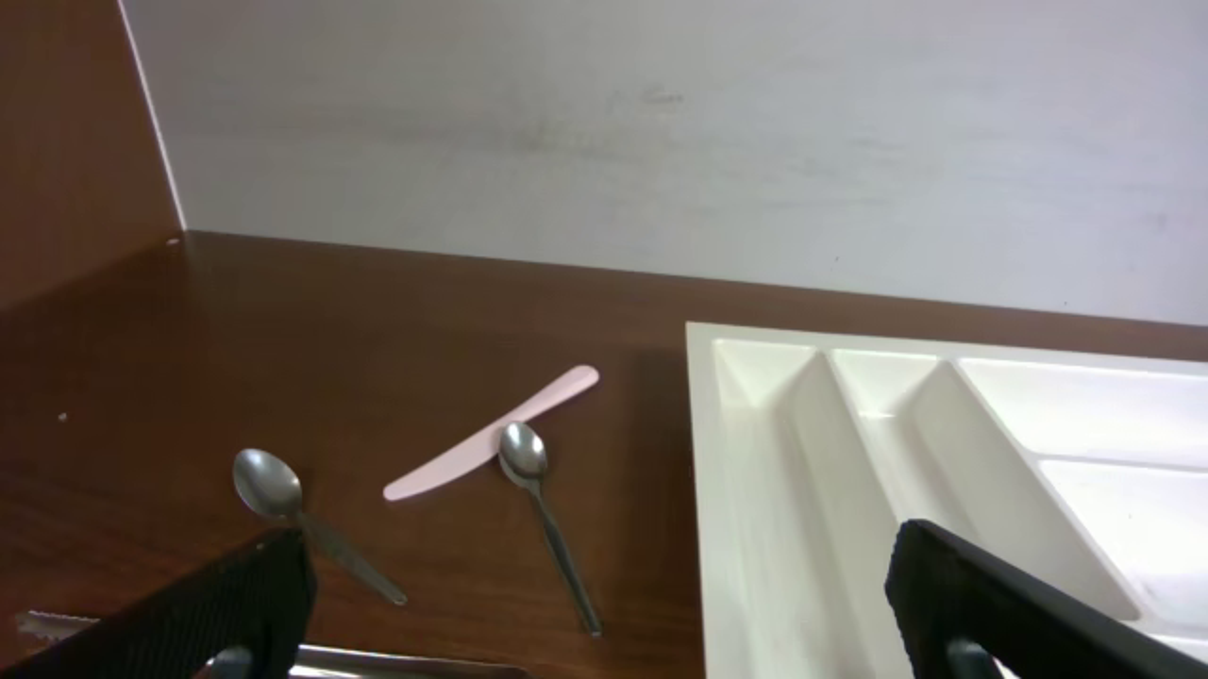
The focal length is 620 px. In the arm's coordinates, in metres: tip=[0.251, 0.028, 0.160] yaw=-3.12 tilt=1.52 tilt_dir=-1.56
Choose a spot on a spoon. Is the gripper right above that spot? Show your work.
Spoon: at (267, 480)
Going straight down, the gripper lands: below the picture
Offset right in the picture ≈ -0.170 m
Offset up in the picture ≈ 0.177 m
Picture right, in the arm's axes = (cos(yaw), sin(yaw)) = (cos(-3.12), sin(-3.12)) = (-1.000, -0.022)
Picture up, in the arm's axes = (-sin(yaw), cos(yaw)) = (0.022, -1.000)
Move = offset right * picture right + offset up * picture up = -0.170 * (-1.000, -0.022) + 0.177 * (0.022, -1.000) = (0.174, -0.173) m
Target = tip + move = (0.251, 0.028) + (0.174, -0.173) = (0.425, -0.145) m
Distance to move = sqrt(0.174^2 + (-0.173)^2) = 0.245 m
Lined up (within 0.02 m)? 0.245 >= 0.02, so no
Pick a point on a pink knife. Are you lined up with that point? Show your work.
Pink knife: at (463, 459)
Going straight down, the gripper lands: below the picture
Offset right in the picture ≈ -0.075 m
Offset up in the picture ≈ 0.217 m
Picture right, in the arm's axes = (cos(yaw), sin(yaw)) = (cos(-3.12), sin(-3.12)) = (-1.000, -0.022)
Picture up, in the arm's axes = (-sin(yaw), cos(yaw)) = (0.022, -1.000)
Move = offset right * picture right + offset up * picture up = -0.075 * (-1.000, -0.022) + 0.217 * (0.022, -1.000) = (0.080, -0.215) m
Target = tip + move = (0.251, 0.028) + (0.080, -0.215) = (0.331, -0.187) m
Distance to move = sqrt(0.080^2 + (-0.215)^2) = 0.229 m
Lined up (within 0.02 m)? 0.229 >= 0.02, so no
